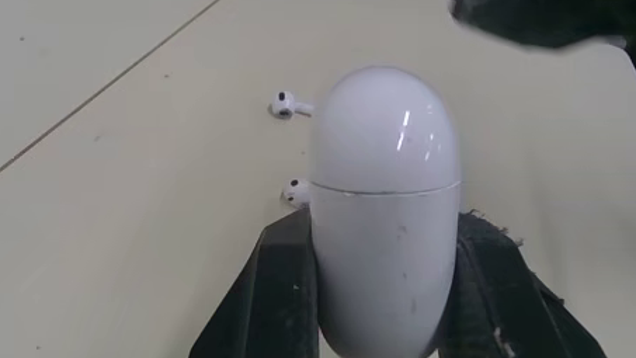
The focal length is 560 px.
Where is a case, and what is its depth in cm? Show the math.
Location: (385, 211)
Opposite edges: (310, 214), (456, 226)
Apparent span = sqrt((456 - 310)^2 + (226 - 214)^2) = 146 px
Actual span: about 2.0 cm
Depth = focal length * actual span / apparent span = 560 * 2.0 / 146 = 7.7 cm
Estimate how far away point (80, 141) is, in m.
0.280
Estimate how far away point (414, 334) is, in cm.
7.3
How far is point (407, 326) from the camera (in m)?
0.072
